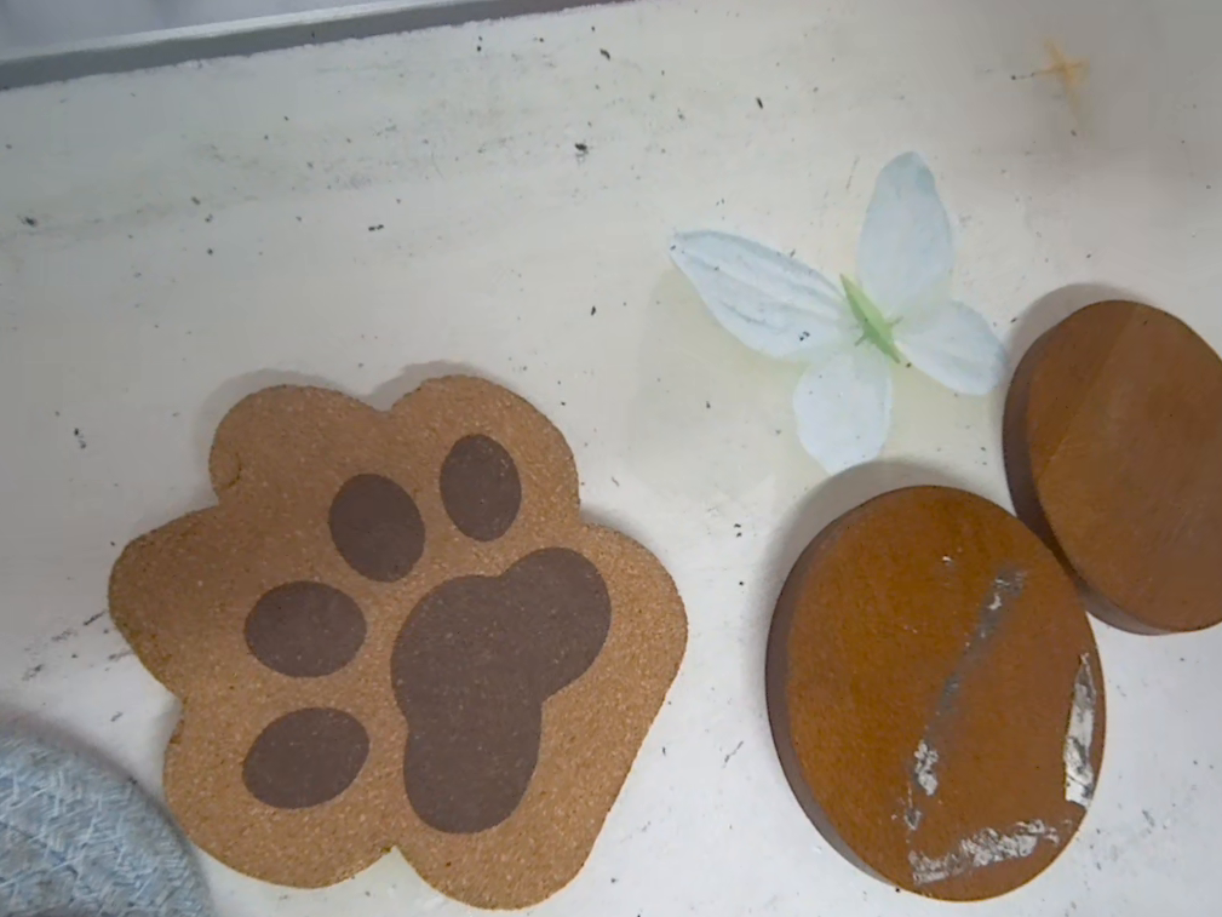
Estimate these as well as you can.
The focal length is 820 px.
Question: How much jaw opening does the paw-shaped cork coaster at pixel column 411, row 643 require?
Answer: 117 millimetres

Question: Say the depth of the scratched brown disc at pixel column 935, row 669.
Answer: 232 millimetres

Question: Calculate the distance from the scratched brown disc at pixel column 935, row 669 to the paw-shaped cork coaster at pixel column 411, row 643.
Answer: 141 millimetres

